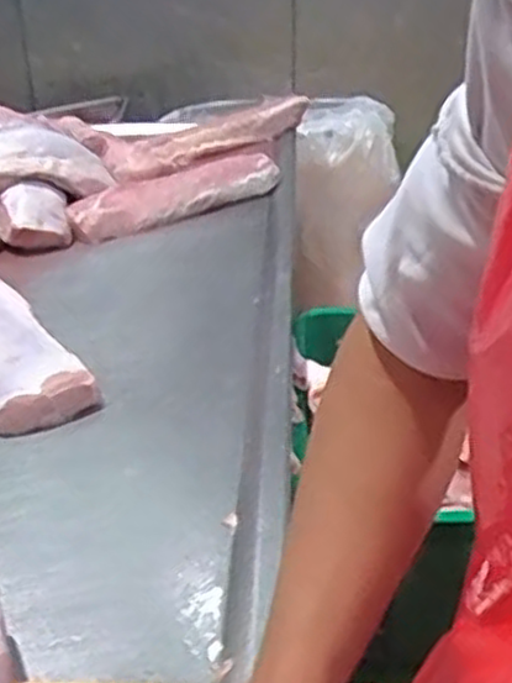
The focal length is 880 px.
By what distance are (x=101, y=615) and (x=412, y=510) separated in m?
0.375

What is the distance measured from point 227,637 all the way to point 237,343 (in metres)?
0.537

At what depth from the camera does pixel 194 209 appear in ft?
5.456

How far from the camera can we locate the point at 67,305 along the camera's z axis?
4.240ft

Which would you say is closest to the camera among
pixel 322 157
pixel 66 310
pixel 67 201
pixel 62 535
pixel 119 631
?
pixel 119 631

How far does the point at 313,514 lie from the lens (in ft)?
1.494

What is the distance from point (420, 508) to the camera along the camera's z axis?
17.93 inches

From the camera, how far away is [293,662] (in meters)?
0.413

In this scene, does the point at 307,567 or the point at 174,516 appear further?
the point at 174,516

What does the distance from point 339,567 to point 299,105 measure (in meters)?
1.923

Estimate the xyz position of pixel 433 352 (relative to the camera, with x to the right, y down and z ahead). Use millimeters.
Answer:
(87, 6, 434)

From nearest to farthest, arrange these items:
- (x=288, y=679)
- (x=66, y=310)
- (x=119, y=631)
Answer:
(x=288, y=679) < (x=119, y=631) < (x=66, y=310)

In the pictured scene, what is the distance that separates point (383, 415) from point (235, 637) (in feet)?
0.998

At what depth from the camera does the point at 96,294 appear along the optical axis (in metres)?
1.338

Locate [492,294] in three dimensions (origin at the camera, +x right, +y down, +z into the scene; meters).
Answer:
(0.078, -0.015, 0.294)

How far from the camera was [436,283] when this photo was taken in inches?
16.54

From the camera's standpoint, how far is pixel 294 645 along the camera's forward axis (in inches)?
16.47

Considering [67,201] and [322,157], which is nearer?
[67,201]

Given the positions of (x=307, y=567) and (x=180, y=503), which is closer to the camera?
(x=307, y=567)

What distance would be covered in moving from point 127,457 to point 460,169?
0.633 m

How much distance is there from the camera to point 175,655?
684mm

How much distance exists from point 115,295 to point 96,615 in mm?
679

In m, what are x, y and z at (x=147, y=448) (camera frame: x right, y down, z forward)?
(-0.119, 0.118, 0.950)
